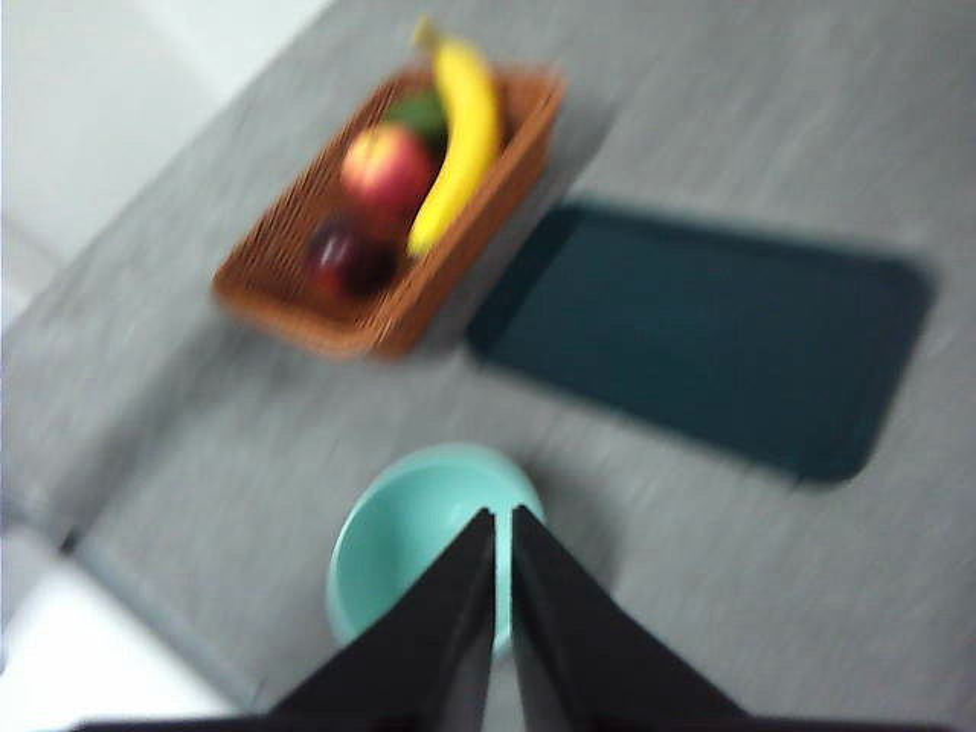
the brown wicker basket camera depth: 22.3 inches.
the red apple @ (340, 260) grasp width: 2.4 inches.
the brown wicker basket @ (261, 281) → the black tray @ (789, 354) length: 15.9 inches.
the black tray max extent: 10.4 inches.
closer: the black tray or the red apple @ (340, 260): The black tray.
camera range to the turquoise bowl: 15.9 inches.
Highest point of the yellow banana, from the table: 3.4 inches.
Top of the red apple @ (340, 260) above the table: 2.7 inches.
